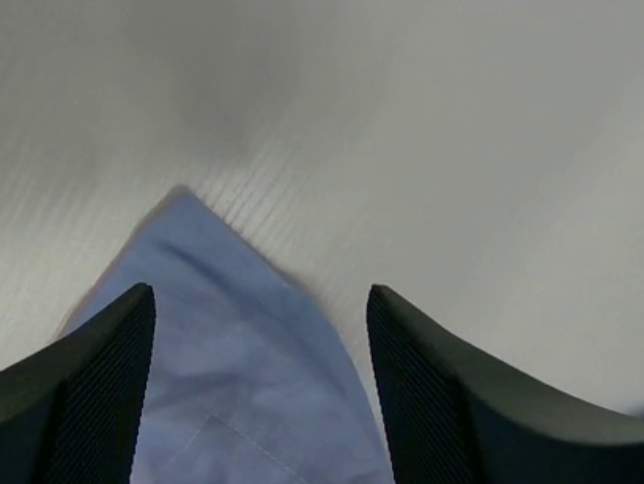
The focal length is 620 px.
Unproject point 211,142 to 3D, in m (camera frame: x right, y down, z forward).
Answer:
(-0.032, -0.028, 0.174)

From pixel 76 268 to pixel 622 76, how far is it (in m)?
0.20

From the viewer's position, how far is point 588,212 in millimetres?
248

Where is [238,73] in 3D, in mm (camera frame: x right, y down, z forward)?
(-23, -47, 169)

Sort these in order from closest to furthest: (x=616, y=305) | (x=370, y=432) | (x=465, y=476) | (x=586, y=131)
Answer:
(x=465, y=476)
(x=370, y=432)
(x=586, y=131)
(x=616, y=305)

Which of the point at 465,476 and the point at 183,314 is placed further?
the point at 183,314

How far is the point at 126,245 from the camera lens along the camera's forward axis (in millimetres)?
177

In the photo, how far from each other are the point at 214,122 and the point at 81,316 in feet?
0.23

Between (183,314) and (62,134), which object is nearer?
(62,134)

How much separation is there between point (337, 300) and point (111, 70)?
0.11 m

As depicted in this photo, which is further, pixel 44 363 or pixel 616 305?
pixel 616 305

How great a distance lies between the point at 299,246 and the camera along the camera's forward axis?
7.92 inches

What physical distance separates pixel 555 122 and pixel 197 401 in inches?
6.03

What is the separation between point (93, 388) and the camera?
9.6 cm

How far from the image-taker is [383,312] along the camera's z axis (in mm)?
137

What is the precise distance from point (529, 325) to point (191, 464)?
149 millimetres

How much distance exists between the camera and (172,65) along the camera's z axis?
0.529 feet

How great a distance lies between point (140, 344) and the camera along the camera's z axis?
13.1cm

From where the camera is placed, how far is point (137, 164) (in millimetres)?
169

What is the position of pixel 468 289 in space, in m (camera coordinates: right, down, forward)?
(0.055, 0.018, 0.239)

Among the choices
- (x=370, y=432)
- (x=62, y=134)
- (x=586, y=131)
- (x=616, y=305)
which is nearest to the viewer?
(x=62, y=134)

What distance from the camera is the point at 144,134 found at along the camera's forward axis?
6.53 inches
